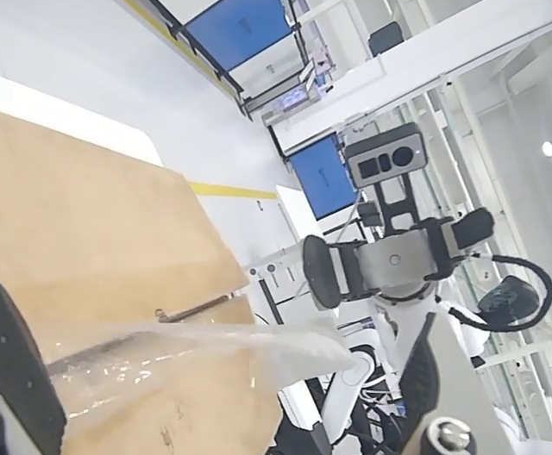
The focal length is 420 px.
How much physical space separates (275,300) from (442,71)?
216.29 inches

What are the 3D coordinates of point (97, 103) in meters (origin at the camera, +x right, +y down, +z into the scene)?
(-0.893, -0.630, 2.076)

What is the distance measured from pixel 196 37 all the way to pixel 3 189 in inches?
180.22

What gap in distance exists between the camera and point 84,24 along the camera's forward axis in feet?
7.566

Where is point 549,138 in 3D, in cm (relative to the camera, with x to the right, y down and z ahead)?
(455.2, -146.7, 765.7)

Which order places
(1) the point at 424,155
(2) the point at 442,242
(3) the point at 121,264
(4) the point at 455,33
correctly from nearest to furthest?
(3) the point at 121,264 → (2) the point at 442,242 → (1) the point at 424,155 → (4) the point at 455,33

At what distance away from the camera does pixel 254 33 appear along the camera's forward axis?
15.700 ft

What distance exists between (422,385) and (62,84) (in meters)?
2.088

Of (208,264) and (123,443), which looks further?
(208,264)

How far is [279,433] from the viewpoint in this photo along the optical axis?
1.820 metres

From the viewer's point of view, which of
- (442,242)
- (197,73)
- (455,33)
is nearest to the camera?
(442,242)

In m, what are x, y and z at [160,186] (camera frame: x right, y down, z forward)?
(-0.089, -0.033, 0.322)

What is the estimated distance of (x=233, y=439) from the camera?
9.88 inches

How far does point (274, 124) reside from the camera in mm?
7778

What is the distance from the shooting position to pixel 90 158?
242 mm

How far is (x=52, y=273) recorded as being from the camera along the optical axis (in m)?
0.165

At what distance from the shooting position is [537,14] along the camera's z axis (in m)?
6.713

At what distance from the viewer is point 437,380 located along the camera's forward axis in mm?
95

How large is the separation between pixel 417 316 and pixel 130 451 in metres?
0.329

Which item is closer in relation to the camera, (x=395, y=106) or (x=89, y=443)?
(x=89, y=443)

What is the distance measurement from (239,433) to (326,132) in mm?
7869

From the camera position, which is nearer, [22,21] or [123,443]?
[123,443]

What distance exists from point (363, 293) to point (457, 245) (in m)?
0.077
